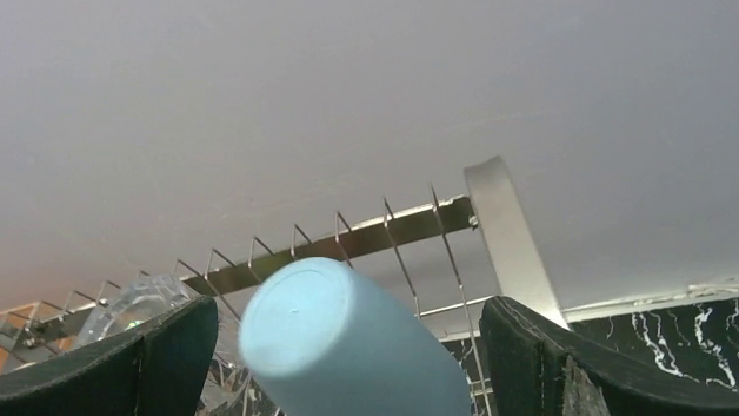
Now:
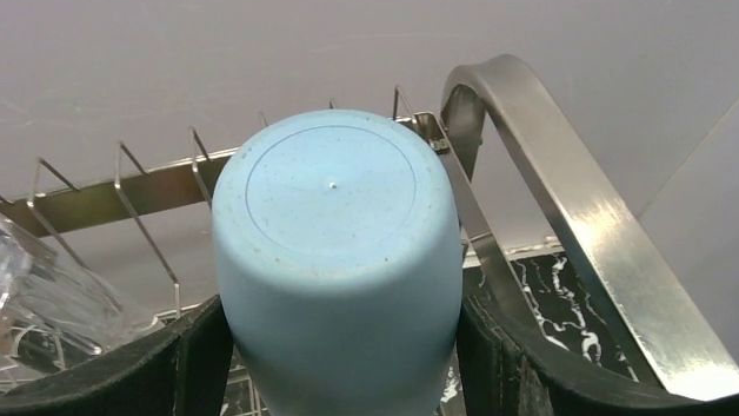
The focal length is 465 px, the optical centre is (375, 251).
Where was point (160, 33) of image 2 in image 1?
[300, 147]
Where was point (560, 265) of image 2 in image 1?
[704, 316]
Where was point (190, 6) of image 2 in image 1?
[318, 127]
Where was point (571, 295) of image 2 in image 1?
[717, 349]
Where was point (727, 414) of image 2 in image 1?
on the gripper
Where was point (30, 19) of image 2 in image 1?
[224, 151]
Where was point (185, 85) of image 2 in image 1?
[320, 179]
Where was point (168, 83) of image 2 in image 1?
[309, 179]
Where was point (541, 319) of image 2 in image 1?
[679, 375]
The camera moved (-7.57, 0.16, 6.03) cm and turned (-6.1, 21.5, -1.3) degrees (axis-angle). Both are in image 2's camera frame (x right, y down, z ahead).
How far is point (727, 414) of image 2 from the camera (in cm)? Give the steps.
Match in image 1: it moves with the camera, so can't triangulate
Estimated depth ≈ 4.4 cm
